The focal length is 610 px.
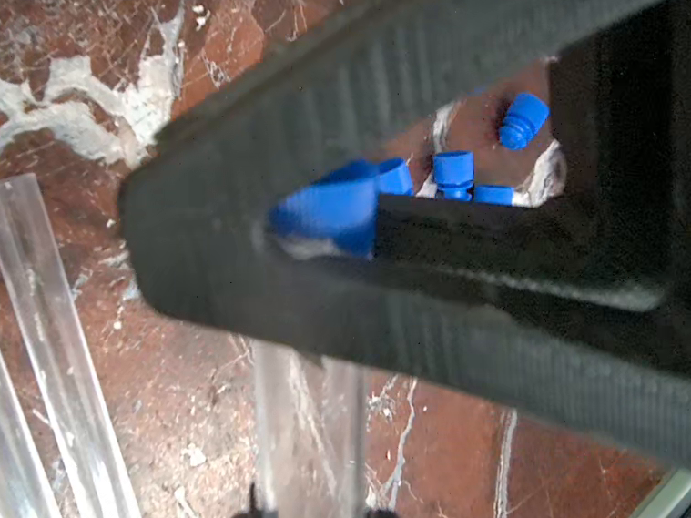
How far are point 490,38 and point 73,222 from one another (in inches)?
6.24

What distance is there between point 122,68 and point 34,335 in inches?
3.10

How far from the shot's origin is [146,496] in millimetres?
195

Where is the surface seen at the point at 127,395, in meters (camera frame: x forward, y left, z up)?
(0.190, 0.067, -0.039)

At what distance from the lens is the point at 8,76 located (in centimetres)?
16.7

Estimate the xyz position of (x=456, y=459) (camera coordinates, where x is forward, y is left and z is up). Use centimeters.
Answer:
(26.3, -4.5, -7.6)

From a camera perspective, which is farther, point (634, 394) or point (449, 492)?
point (449, 492)

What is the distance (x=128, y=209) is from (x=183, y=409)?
149mm

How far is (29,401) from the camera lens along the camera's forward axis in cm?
17.5

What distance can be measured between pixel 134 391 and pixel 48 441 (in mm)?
26

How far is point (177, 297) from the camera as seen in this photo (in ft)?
0.219

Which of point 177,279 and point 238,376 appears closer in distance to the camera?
point 177,279

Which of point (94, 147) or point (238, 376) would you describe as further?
point (238, 376)

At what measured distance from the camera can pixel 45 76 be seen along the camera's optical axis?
0.172m

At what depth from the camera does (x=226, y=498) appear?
20.9cm

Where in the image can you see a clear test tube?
(309, 459)

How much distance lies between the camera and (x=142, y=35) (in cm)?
18.6

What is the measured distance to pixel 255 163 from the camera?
2.34 inches
